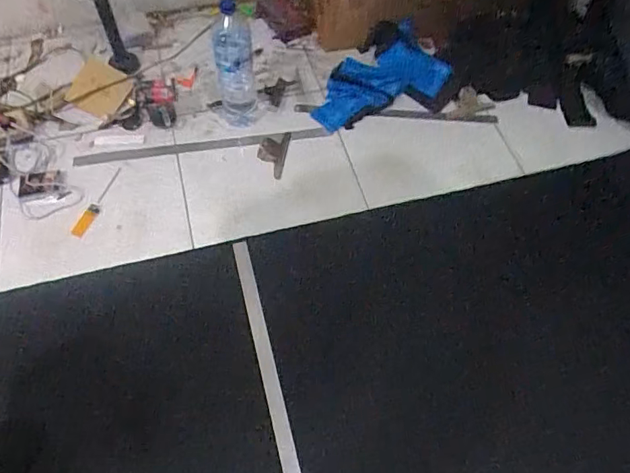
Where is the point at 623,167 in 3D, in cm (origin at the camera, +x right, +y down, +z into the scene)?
(73.0, -16.3, 116.4)

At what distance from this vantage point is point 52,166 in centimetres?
115.6

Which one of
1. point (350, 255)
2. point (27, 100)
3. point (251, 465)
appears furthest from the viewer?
point (27, 100)

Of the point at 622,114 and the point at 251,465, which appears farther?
the point at 622,114

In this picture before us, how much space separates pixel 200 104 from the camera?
4.064ft

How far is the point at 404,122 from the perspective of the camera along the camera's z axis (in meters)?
1.230

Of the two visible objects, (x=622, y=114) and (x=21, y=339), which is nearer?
(x=21, y=339)

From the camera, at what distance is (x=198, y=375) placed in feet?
3.326

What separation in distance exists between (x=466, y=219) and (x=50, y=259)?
925 mm

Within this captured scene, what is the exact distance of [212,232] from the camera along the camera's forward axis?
1.098 m

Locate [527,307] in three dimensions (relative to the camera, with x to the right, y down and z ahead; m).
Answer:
(0.488, 0.163, 1.130)

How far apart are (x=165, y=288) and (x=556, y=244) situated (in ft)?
2.946

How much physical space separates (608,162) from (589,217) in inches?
5.66

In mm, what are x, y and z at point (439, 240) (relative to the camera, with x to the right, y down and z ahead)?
(270, 10, 1070)

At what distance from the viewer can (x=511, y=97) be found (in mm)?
1254

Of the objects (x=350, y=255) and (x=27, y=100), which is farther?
(x=27, y=100)

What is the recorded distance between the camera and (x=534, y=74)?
1.242 metres

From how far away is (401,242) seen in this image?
42.06 inches

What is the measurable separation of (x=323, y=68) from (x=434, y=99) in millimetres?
316

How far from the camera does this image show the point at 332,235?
1.076 m

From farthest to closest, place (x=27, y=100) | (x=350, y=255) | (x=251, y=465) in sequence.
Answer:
(x=27, y=100) → (x=350, y=255) → (x=251, y=465)

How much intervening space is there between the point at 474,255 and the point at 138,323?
74.1 centimetres

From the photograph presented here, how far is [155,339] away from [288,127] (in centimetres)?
58.4
